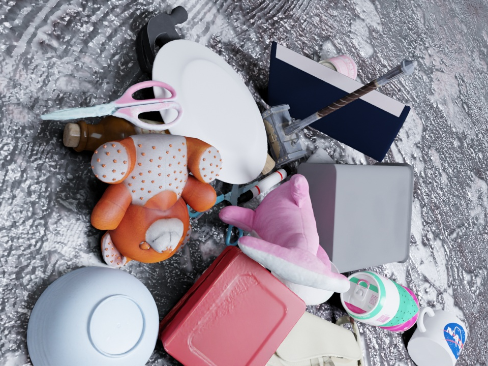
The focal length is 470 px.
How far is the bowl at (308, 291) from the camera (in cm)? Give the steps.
Opposite edges: (281, 281), (337, 268)
Physical size across the view ≈ 8.9 cm
Size in the image = √((337 − 281)² + (281 − 268)²) = 57 px
Depth = focal length × physical size / size in the image = 470 × 8.9 / 57 = 73.4 cm
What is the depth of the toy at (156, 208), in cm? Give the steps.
Opposite edges: (155, 134), (155, 263)
Physical size across the view ≈ 16.2 cm
Size in the image = 263 − 134 = 129 px
Depth = focal length × physical size / size in the image = 470 × 16.2 / 129 = 59.0 cm
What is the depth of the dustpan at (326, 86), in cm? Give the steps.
Opposite edges: (269, 69), (397, 133)
Physical size across the view ≈ 25.7 cm
Size in the image = √((397 − 269)² + (133 − 69)²) = 143 px
Depth = focal length × physical size / size in the image = 470 × 25.7 / 143 = 84.5 cm
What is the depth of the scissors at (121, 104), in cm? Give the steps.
Opposite edges: (45, 113), (173, 126)
Physical size across the view ≈ 16.1 cm
Size in the image = √((173 − 45)² + (126 − 113)²) = 129 px
Depth = focal length × physical size / size in the image = 470 × 16.1 / 129 = 58.7 cm
